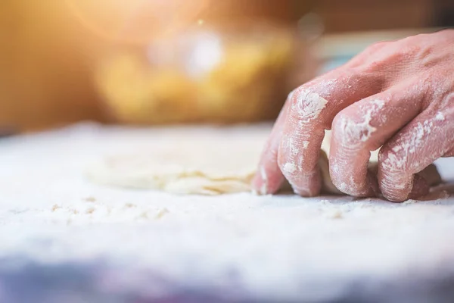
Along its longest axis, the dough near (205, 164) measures 8 in.
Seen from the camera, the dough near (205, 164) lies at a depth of 17 in.
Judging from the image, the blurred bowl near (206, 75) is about 9 in long.
